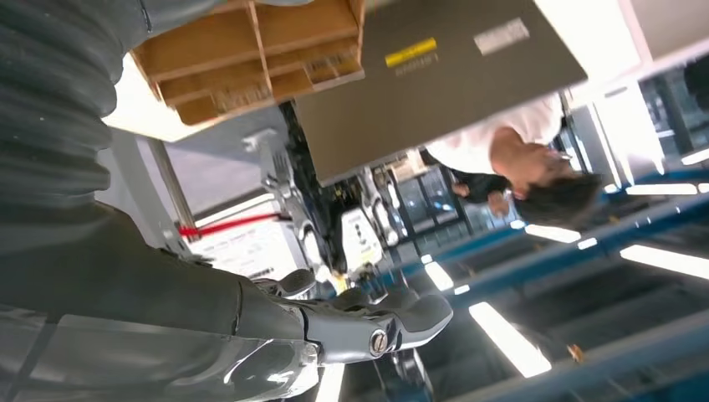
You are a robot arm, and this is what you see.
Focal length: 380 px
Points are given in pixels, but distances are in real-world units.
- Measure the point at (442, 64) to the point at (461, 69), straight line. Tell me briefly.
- It comes to 1.0 inches.
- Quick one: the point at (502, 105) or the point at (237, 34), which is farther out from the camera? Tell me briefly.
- the point at (502, 105)
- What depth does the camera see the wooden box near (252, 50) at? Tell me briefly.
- It's about 13.5 inches away.
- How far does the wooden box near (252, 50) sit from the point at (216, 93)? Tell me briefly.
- The distance is about 2.2 inches.
